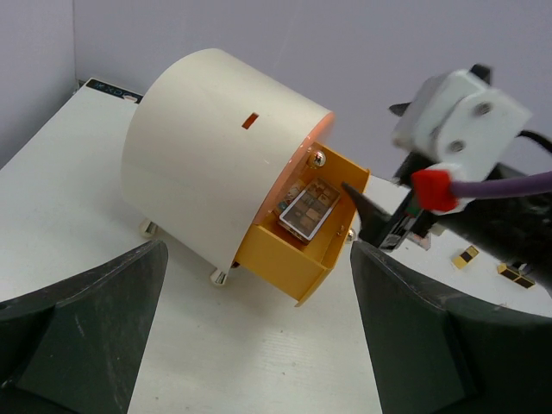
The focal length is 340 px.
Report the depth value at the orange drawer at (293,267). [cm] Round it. 35 cm.
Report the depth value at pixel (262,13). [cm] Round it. 60 cm.
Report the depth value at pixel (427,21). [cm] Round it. 60 cm.
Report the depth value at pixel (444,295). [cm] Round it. 8 cm.
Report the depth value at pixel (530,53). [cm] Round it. 62 cm.
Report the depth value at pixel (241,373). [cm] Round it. 41 cm.
